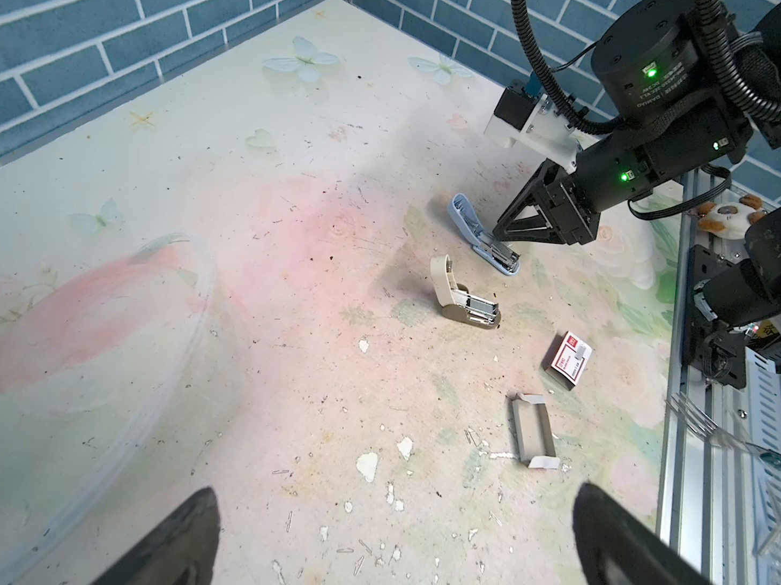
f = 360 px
As seen in the frame, on which horizontal side of the fingertips is the red-and-white box at (573, 353)?
right
Based on the image, should the gripper go left or right to approach the grey cardboard tray at (534, 434)?
right
After the gripper moves 4 in in its pointing direction, are the fingertips beyond the point level with the grey cardboard tray at (534, 434)?
no
